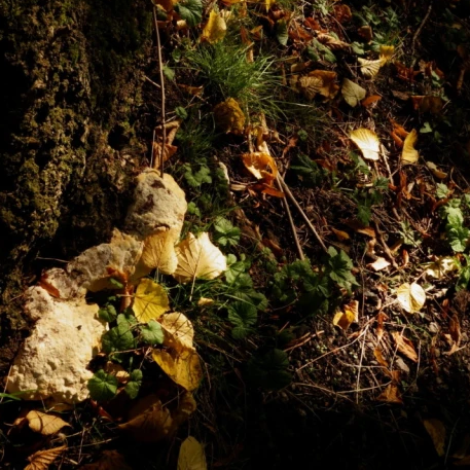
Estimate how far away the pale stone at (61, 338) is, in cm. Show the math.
Opposite edges: (69, 299), (44, 400)
True span ≈ 11.1 cm
Span in the image = √((69 - 44)² + (400 - 299)²) = 104 px
Focal length ≈ 910 px
Distance from the camera = focal length × true span / span in the image = 910 × 11.1 / 104 = 97.1 cm
